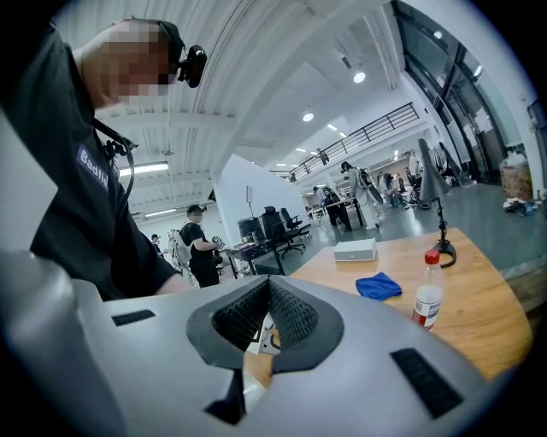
| farther of the point at (248,204) and the point at (338,171) | point at (338,171) |
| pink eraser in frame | nope |
| the point at (275,154) camera depth (m) | 4.3 |
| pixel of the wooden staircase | not in the image |
| the railed gallery observed depth (m) | 3.6 |
